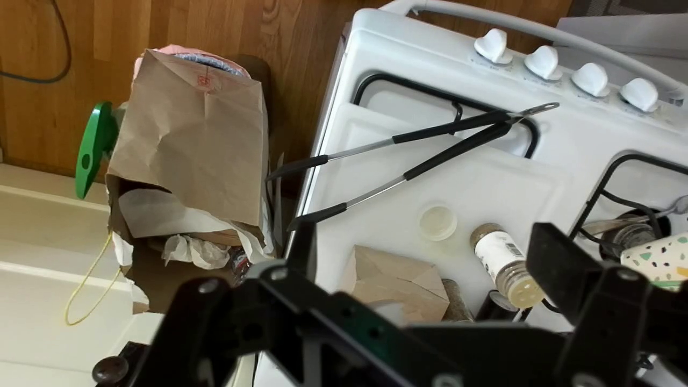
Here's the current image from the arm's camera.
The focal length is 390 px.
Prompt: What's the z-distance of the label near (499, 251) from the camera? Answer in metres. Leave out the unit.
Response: 0.423

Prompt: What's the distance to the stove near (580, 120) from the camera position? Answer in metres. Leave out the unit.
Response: 0.469

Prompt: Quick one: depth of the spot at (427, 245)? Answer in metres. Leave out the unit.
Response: 0.485

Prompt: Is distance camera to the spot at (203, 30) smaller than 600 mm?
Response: No

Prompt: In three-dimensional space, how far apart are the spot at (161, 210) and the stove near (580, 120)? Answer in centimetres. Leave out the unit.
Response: 63.7

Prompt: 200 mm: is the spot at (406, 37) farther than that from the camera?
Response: Yes

